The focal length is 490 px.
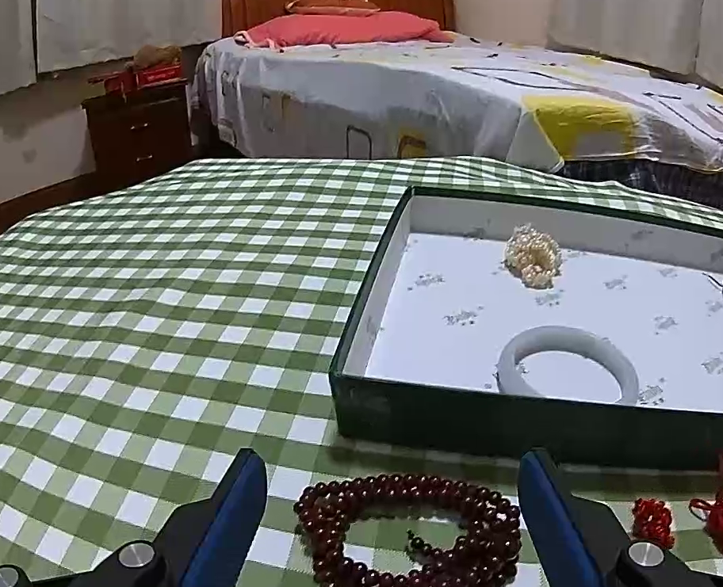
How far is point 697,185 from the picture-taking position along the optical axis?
0.768 metres

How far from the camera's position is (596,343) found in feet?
0.748

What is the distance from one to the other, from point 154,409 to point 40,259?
0.844ft

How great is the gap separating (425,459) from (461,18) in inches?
118.19

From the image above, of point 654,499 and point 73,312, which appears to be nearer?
point 654,499

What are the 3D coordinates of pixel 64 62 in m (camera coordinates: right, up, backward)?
(-1.360, 1.076, -1.749)

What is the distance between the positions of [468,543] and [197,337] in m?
0.180

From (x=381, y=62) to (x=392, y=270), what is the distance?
0.665 metres

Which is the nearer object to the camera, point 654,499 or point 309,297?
point 654,499

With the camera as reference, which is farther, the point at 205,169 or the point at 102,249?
the point at 205,169

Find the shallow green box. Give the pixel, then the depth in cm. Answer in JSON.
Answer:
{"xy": [624, 440], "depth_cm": 16.1}

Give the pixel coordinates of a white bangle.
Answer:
[568, 368]

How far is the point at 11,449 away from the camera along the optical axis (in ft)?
0.602

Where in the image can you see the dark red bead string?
[414,539]

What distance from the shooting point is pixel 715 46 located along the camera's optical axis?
1283 mm

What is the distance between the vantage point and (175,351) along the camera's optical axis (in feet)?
0.813

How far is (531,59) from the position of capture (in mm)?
1273

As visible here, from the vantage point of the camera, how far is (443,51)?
1437 mm

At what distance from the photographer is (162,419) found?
0.205m

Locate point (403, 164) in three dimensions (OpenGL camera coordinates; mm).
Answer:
(43, 137, -504)
